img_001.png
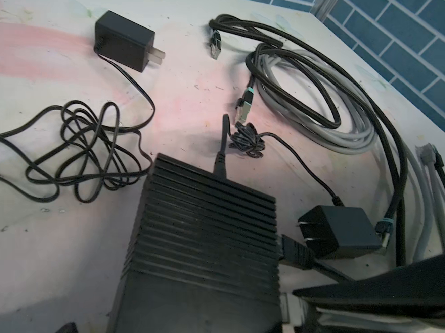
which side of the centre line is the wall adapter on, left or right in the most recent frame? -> left
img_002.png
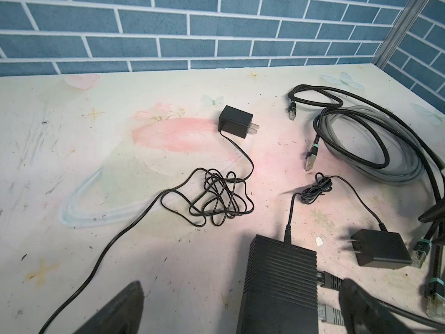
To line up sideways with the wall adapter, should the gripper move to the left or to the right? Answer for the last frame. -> right
